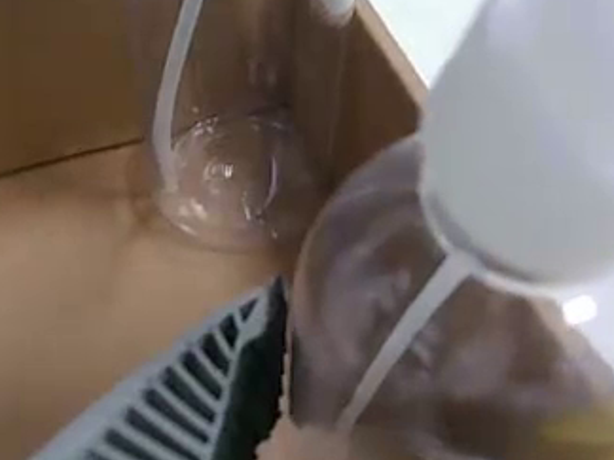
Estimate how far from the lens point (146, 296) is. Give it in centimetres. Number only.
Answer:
22.9
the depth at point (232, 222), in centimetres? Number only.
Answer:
23.7
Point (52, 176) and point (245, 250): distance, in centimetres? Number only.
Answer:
6.1
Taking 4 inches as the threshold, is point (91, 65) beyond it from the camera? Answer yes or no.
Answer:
Yes
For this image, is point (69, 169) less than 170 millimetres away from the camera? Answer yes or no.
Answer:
No
